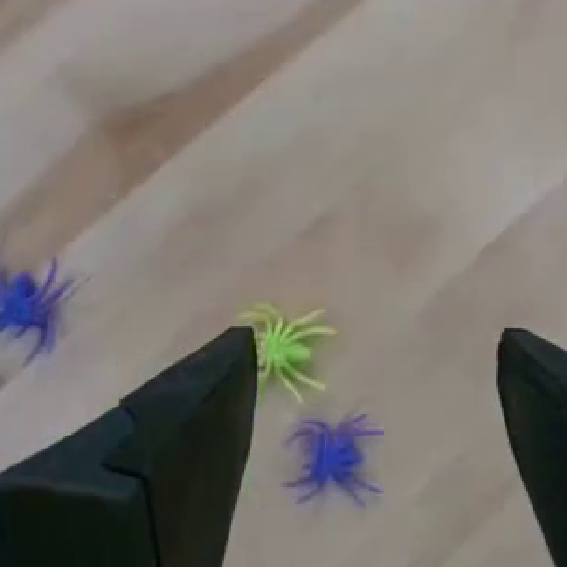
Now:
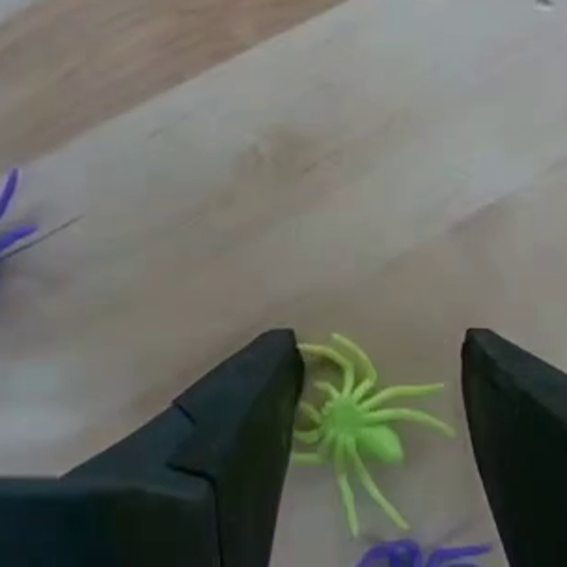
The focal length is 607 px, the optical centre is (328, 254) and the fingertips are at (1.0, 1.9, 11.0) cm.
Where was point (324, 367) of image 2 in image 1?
[254, 320]
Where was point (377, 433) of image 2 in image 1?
[295, 348]
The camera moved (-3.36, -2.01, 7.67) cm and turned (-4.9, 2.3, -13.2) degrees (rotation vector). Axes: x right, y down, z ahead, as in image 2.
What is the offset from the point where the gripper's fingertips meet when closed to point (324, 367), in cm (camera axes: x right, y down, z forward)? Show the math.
In image 1: (254, 320)
Lens distortion: small
Without the rotation = (254, 320) rotated by (4.9, -2.3, 13.2) degrees = (222, 247)
Shift in y = 247 − 367 = -120 px
Pixels from centre = 247 − 254 = -7 px
Depth = (focal length × move down − pixels from centre × move ahead) / shift = (607 × (-2.01) − (-7) × 7.67) / (-120) = (-1220.07 − (-53.69)) / (-120) = -1166.38 / (-120) = 9.7 cm
Right of the camera = (x − centre x) × depth / focal length = (324 − 328) × 9.7 / 607 = -0.1 cm
Down from the camera = (y − centre y) × depth / focal length = (367 − 254) × 9.7 / 607 = 1.8 cm
Offset = (right, down, depth) − fingertips = (-0.1, 1.8, 9.7) − (1.0, 1.9, 11.0) = (-1.1, -0.1, -1.3) cm
Would the fingertips close on that exact spot? yes
